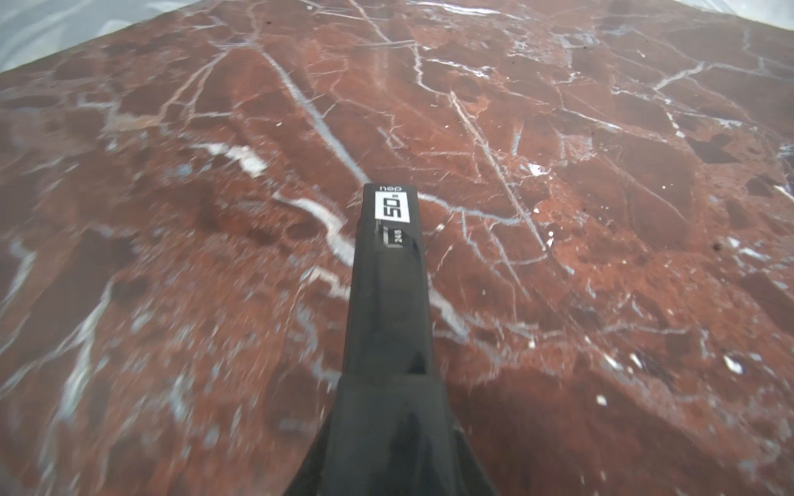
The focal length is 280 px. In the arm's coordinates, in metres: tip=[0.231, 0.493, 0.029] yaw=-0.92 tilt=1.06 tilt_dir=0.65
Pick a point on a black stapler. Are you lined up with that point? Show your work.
Black stapler: at (390, 240)
Where the gripper would land, going straight down: (383, 409)
Offset right in the image: about 0.002 m
Offset up in the image: about 0.046 m
Image right, in the arm's axes = (cos(yaw), sin(yaw)) = (cos(-0.92), sin(-0.92)) = (0.606, -0.796)
Image up, in the arm's axes = (-sin(yaw), cos(yaw)) = (0.796, 0.606)
Move = offset right * image right + offset up * image up = 0.002 * (0.606, -0.796) + 0.046 * (0.796, 0.606) = (0.038, 0.026) m
Target = tip + move = (0.231, 0.493) + (0.038, 0.026) = (0.269, 0.519) m
Length of the move = sqrt(0.038^2 + 0.026^2) = 0.046 m
Lined up (within 0.02 m)? 0.046 >= 0.02, so no
